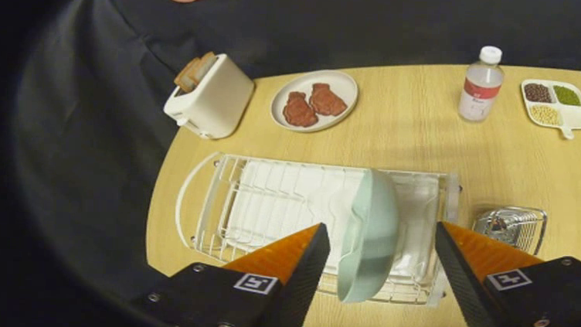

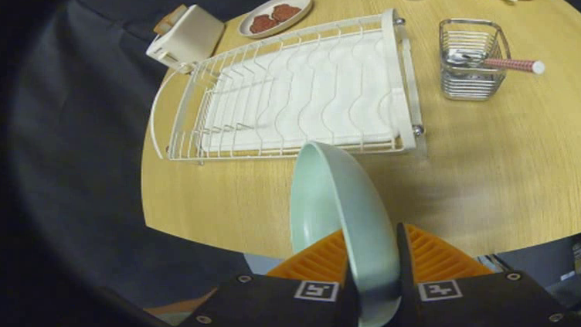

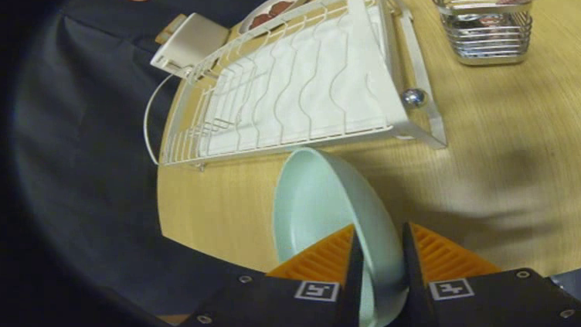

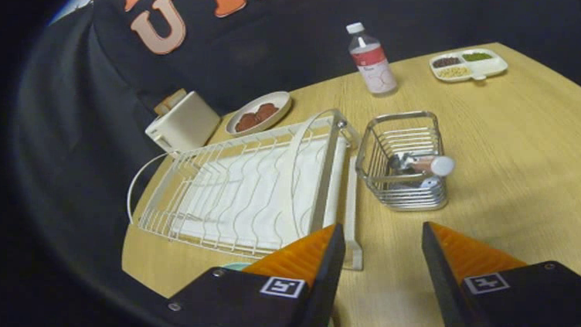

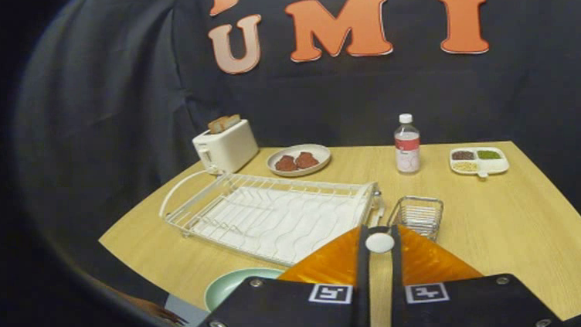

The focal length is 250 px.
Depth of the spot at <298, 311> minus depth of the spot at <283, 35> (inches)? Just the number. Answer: -27.7
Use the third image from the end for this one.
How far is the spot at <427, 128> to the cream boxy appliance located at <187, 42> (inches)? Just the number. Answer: 23.0
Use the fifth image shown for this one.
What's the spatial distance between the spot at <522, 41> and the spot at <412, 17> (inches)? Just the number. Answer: 14.8
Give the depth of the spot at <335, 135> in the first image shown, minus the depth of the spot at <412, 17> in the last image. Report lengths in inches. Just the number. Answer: -3.5
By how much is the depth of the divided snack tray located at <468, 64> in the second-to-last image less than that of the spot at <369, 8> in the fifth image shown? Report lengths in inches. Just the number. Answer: 9.3
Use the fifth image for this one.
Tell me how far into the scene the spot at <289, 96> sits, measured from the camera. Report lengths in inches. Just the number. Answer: 34.2
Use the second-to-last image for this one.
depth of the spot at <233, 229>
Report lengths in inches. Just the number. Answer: 15.4
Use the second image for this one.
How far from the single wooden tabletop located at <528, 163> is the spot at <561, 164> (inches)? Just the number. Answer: 2.1
